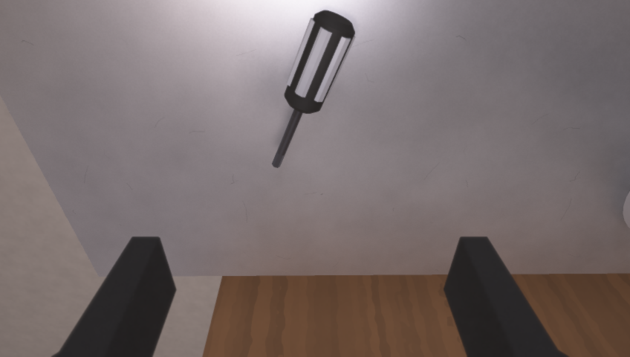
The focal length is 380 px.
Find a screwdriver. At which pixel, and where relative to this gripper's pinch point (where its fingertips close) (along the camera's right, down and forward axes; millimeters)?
[315,69], offset (1, -76, 77)

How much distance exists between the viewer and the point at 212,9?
0.18 meters

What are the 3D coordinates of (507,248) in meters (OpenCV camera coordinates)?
(0.146, 0.053, 0.286)

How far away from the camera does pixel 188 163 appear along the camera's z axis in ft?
0.79

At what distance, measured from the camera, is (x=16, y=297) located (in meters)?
1.85

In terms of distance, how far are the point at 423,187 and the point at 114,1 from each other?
0.672 ft

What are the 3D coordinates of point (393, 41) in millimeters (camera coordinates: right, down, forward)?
(41, -71, 194)

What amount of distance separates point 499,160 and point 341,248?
126 mm

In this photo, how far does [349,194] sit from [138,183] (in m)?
0.14

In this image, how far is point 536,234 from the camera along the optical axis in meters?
0.28

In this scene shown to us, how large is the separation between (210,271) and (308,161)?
133 millimetres

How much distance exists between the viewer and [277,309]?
0.68m

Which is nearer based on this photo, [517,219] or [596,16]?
[596,16]

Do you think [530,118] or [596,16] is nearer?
[596,16]

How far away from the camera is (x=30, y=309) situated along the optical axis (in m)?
1.91

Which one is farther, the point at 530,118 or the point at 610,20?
the point at 530,118

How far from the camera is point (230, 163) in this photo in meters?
0.24

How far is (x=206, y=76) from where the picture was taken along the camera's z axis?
206 millimetres
